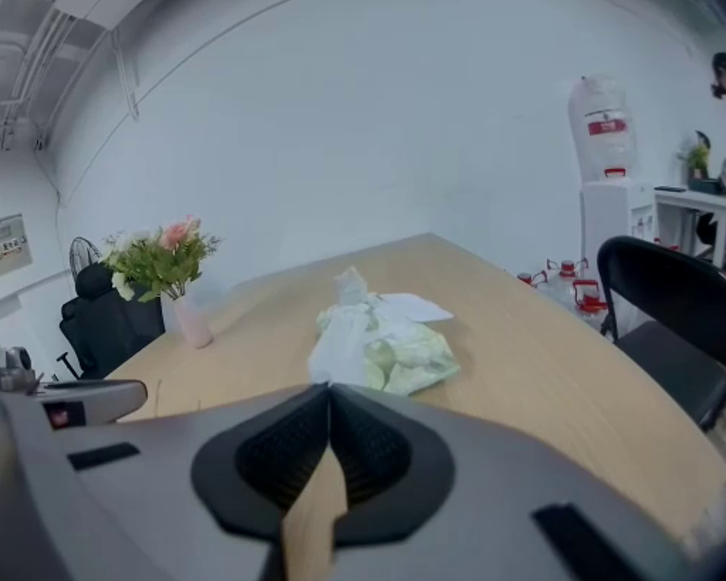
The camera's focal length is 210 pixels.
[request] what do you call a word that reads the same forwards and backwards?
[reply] a palindrome
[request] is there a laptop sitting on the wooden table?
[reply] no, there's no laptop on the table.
[request] The spot at pixel (478, 267) nearer to the lens than the spot at pixel (246, 134)? Reply YES or NO.
[reply] YES
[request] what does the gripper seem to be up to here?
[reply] picking up plastic bags or packaging
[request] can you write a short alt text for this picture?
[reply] a gripper reaches over a wooden table with crumpled plastic packaging and a vase of flowers in a white-walled room.
[request] What is the depth value of the pack at (391, 351)?
[reply] The depth is 18.7 cm.
